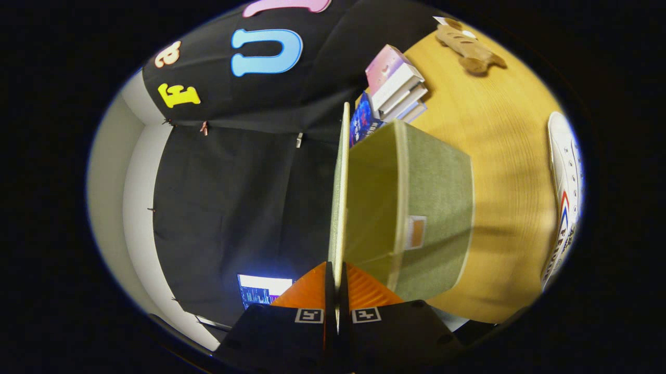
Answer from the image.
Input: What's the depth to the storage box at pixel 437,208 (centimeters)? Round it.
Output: It's about 18 centimeters away.
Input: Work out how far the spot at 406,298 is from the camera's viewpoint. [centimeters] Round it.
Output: Depth: 16 centimeters.
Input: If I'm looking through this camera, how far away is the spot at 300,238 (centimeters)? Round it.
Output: Somewhere near 93 centimeters.
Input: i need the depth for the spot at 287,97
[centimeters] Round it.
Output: 72 centimeters, roughly.
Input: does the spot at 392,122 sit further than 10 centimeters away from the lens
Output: yes
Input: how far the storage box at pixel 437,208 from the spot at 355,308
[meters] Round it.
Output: Around 0.16 meters.
